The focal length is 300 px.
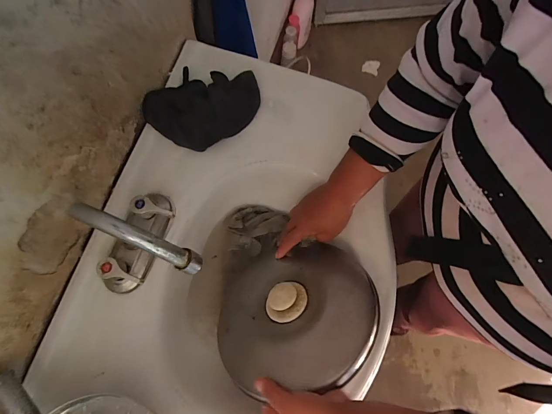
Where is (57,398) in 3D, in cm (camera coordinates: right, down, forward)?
(-29.8, 26.2, 41.3)

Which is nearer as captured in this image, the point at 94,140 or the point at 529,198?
the point at 529,198

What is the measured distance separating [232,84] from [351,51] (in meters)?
1.13

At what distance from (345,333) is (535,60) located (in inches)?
13.45

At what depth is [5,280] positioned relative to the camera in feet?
1.17

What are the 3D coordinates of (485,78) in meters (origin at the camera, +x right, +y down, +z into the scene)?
(0.157, -0.097, 0.226)

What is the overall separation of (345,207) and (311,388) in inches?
9.86

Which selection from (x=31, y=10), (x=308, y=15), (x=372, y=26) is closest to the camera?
(x=31, y=10)

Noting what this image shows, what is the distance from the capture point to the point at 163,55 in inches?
20.88

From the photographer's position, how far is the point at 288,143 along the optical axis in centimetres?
55.1

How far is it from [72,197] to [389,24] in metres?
1.61

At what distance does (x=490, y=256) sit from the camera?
0.891 feet

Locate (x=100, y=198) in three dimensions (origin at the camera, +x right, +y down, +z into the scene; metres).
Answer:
(-0.269, -0.014, 0.462)

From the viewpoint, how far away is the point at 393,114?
0.38 m

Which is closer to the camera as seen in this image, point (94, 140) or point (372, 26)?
point (94, 140)

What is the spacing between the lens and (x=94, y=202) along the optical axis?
0.45 metres

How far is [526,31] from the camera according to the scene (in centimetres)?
19.4

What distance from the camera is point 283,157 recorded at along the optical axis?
1.799 ft

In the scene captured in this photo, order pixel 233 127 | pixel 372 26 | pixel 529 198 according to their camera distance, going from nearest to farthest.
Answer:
pixel 529 198 < pixel 233 127 < pixel 372 26

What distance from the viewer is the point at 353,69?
1.44 m

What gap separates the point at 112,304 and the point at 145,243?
24.8 cm

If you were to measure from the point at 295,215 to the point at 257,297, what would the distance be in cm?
15.1
